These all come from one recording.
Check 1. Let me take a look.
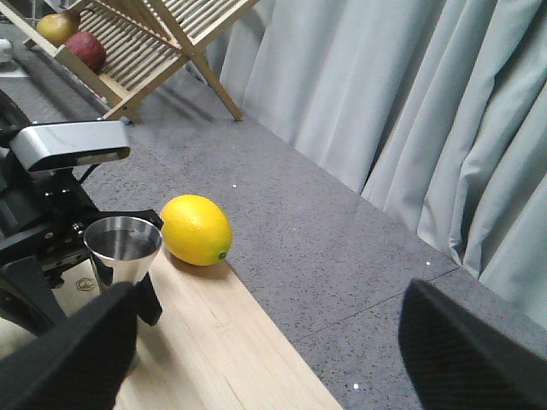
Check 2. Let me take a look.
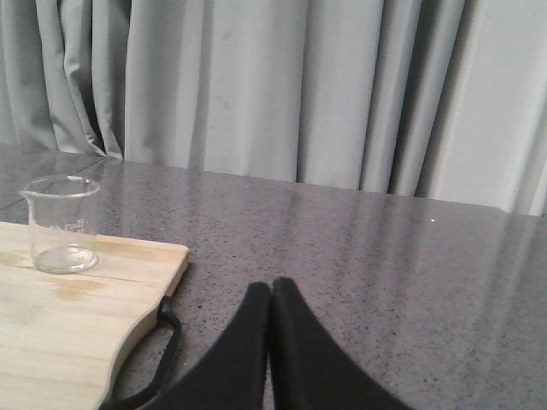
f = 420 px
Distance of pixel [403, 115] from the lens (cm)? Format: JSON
{"value_cm": 71.5}
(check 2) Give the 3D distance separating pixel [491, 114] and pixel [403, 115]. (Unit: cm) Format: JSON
{"value_cm": 13.6}
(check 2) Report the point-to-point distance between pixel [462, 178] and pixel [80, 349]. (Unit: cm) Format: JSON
{"value_cm": 65.2}
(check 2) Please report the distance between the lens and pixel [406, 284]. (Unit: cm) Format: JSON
{"value_cm": 40.0}
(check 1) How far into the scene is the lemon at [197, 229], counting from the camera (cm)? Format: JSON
{"value_cm": 39.8}
